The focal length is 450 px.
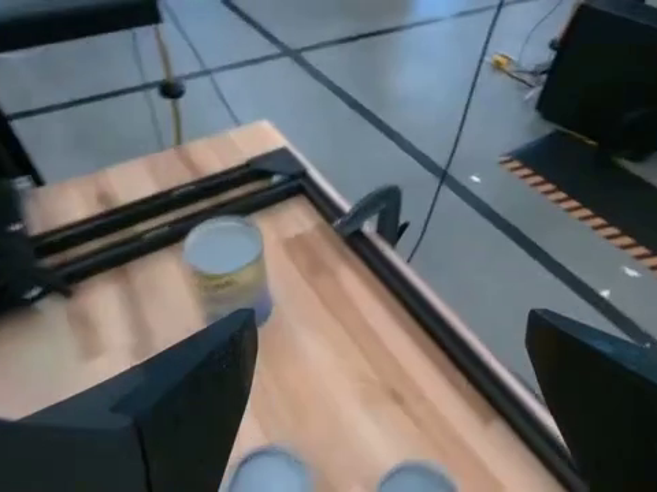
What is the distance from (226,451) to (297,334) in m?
0.358

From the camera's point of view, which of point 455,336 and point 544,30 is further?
point 544,30

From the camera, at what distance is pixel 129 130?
2.131 m

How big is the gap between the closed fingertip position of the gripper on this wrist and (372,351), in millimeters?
332

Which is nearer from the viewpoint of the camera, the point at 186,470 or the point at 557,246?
the point at 186,470

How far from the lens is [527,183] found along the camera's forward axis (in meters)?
1.933

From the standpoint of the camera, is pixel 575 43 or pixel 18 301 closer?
pixel 18 301

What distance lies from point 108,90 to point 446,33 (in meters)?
2.124

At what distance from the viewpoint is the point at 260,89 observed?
7.860 ft

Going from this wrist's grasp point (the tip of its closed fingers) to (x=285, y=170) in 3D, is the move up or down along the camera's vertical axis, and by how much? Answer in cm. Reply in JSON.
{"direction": "up", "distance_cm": 11.7}

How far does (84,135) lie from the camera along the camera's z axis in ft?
6.857

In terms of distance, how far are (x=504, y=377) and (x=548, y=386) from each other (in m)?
0.330

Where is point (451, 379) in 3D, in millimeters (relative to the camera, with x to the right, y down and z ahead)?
(115, 125, 410)

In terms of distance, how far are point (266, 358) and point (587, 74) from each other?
2240 millimetres

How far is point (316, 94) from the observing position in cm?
237.5

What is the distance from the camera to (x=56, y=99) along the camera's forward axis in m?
2.310

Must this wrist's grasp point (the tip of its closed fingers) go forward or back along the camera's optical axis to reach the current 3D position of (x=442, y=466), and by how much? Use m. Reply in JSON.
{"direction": "forward", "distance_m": 0.250}

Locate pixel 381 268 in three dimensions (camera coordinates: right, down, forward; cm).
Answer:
(5.8, 2.5, 48.4)

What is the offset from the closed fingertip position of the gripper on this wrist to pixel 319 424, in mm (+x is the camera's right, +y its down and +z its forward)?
(-25, 134, 273)

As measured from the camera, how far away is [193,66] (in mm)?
2553

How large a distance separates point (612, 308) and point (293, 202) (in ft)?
4.589

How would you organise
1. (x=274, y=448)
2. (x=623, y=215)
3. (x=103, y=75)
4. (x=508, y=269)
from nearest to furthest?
(x=274, y=448), (x=508, y=269), (x=623, y=215), (x=103, y=75)

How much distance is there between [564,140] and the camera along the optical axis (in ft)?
7.103

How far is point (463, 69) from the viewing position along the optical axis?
2.613m

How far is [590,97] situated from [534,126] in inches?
11.21

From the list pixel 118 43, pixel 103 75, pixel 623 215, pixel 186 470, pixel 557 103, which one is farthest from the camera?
pixel 118 43

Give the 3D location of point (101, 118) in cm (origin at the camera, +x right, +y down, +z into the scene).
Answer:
(-108.2, -61.3, 220.0)
